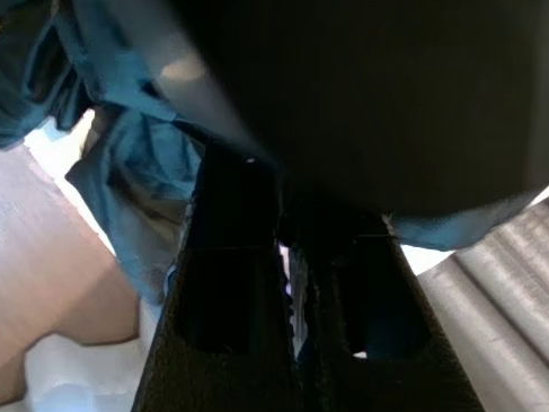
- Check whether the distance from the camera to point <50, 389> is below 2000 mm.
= yes
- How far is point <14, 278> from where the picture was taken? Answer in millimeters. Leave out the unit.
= 887
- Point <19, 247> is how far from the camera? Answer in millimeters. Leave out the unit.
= 865
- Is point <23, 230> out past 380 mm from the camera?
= yes
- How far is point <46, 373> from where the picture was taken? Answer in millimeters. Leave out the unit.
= 962
